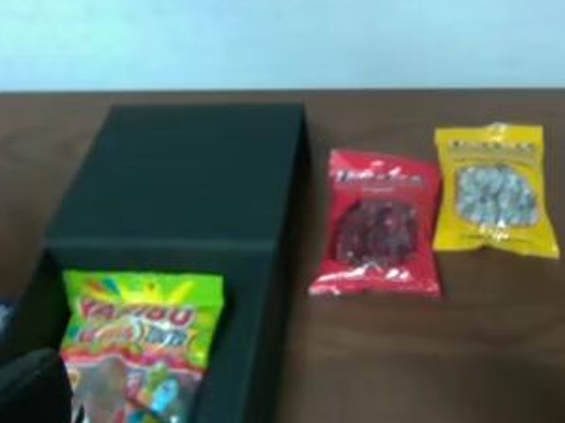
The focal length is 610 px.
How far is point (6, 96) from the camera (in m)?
0.78
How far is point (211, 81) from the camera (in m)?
0.79
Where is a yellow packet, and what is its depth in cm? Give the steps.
Position in the image: (494, 215)
Opposite edges: (444, 189), (544, 191)
Size in the image = √((544 - 444)² + (191 - 189)²) = 100 px
Physical size ≈ 9.5 cm
Distance from the camera = focal length × physical size / size in the image = 610 × 9.5 / 100 = 58.0 cm
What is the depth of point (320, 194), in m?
0.63
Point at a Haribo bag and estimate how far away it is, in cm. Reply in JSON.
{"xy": [134, 346], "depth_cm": 49.2}
